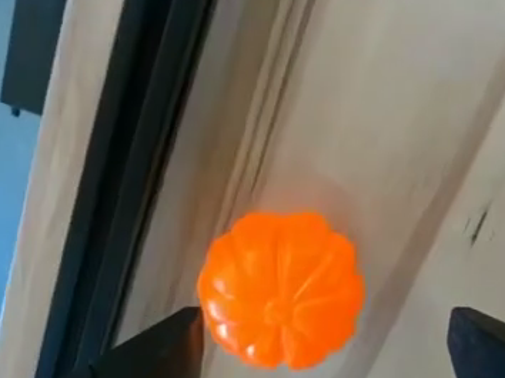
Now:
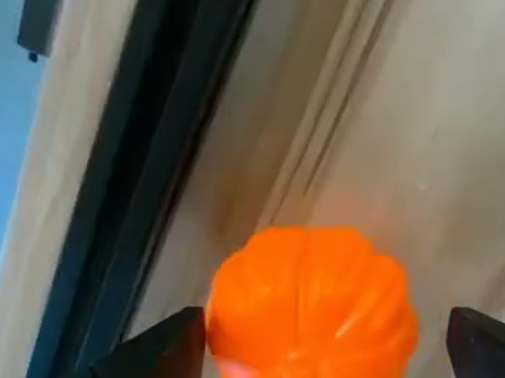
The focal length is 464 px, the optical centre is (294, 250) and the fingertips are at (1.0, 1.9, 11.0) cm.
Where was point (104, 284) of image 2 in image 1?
[100, 275]
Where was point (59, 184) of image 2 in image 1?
[57, 200]
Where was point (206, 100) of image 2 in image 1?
[173, 106]
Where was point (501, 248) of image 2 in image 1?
[408, 222]
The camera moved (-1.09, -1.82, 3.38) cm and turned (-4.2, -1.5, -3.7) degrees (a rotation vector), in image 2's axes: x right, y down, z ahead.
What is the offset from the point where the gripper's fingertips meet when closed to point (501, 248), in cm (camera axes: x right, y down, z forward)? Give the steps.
Match in image 1: (408, 222)
Lens distortion: small
With the camera's turn undone = (408, 222) rotated by (4.2, 1.5, 3.7) degrees = (424, 195)
Shift in x = 424 - 501 = -77 px
Pixels from centre = 424 - 294 = 130 px
Depth = (focal length × move right - pixels from centre × move ahead) / shift = (464 × (-1.09) - 130 × 3.38) / (-77) = (-505.76 - 439.4) / (-77) = -945.16 / (-77) = 12.3 cm
Right of the camera = (x - centre x) × depth / focal length = (501 - 294) × 12.3 / 464 = 5.5 cm
Down from the camera = (y - centre y) × depth / focal length = (248 - 250) × 12.3 / 464 = -0.1 cm
Offset = (right, down, depth) - fingertips = (5.5, -0.1, 12.3) - (1.0, 1.9, 11.0) = (4.5, -2.0, 1.3) cm
Between the fingers? no
